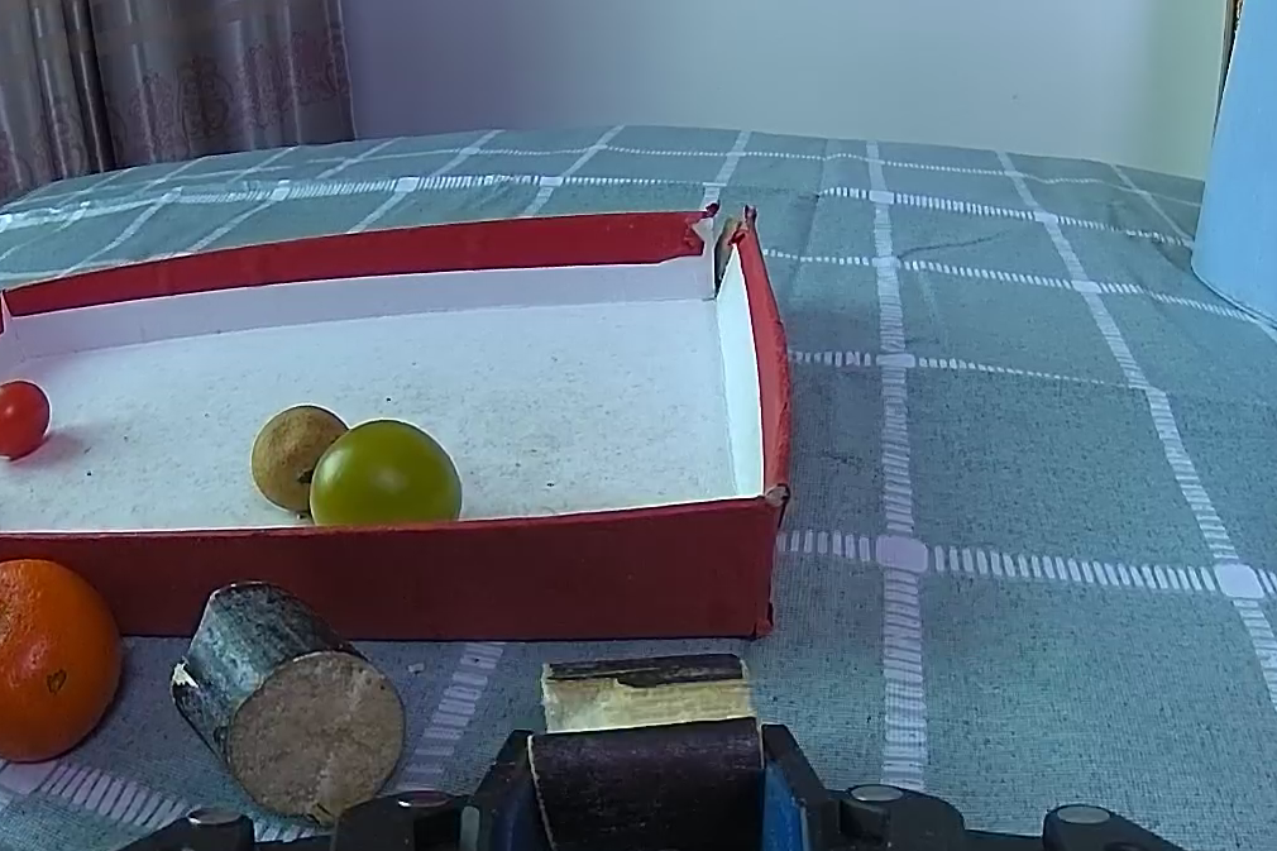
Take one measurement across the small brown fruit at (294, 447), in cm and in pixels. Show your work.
True size ≈ 2.8 cm
Edge pixels: (270, 501), (313, 406)
Size in pixels = sqrt((313 - 270)^2 + (501 - 406)^2) = 104 px
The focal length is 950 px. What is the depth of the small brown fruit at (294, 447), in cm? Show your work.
Depth = focal length * true size / size in pixels = 950 * 2.8 / 104 = 25.6 cm
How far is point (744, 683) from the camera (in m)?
0.136
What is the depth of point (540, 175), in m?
0.539
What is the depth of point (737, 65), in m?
1.078
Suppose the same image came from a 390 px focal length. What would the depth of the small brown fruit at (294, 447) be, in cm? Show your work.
Depth = focal length * true size / size in pixels = 390 * 2.8 / 104 = 10.5 cm
